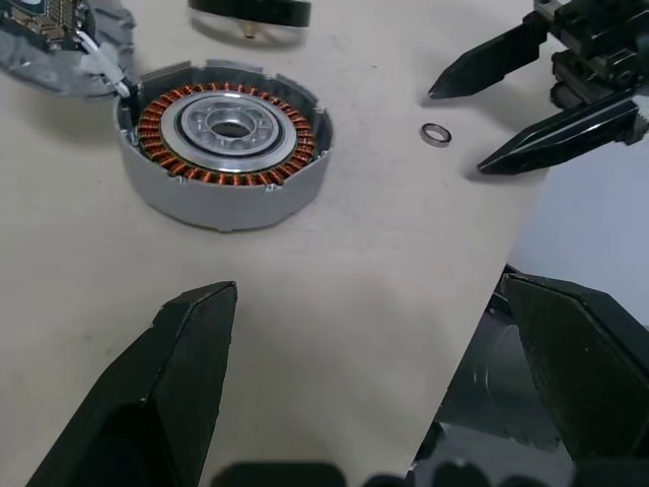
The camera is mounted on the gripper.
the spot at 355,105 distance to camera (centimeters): 24.8
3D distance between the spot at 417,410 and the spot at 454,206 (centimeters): 11.3
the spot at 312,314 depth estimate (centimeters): 15.4
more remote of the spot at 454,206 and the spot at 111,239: spot at 454,206
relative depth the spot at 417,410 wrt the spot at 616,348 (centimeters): 7.8
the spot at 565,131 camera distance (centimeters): 19.3
